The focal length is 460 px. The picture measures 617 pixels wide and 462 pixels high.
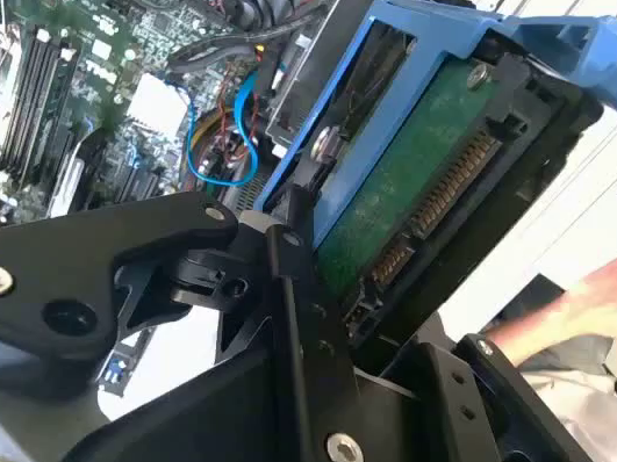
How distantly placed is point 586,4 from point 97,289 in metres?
0.46

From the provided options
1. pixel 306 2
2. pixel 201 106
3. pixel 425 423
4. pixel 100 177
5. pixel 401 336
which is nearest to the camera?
pixel 425 423

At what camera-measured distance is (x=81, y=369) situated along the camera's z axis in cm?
6.5

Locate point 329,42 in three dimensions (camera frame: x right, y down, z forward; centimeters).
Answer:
(1.2, -11.0, 27.2)

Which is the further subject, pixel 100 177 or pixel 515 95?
pixel 100 177

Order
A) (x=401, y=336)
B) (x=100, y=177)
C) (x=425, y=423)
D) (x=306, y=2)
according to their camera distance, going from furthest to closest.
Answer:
(x=100, y=177) > (x=306, y=2) > (x=401, y=336) > (x=425, y=423)

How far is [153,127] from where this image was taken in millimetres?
424

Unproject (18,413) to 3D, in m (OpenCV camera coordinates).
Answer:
(-0.040, 0.025, 0.063)

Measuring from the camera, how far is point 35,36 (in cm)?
38.3

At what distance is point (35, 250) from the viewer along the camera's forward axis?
2.95 inches

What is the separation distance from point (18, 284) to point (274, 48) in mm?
292

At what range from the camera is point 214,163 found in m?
0.42

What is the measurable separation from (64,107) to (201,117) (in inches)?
5.81

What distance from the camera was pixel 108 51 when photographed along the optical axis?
1.305 ft

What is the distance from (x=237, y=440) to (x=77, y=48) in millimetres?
424

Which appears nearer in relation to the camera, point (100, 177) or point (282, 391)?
point (282, 391)

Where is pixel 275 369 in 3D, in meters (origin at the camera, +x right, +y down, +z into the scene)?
(-0.006, 0.024, 0.079)

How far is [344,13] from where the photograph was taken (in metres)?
0.27

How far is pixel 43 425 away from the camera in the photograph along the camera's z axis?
0.06 meters

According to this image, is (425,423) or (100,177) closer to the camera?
(425,423)

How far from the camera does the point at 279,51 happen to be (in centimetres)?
32.7

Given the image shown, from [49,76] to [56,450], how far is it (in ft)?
1.38

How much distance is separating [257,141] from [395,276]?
0.26 m
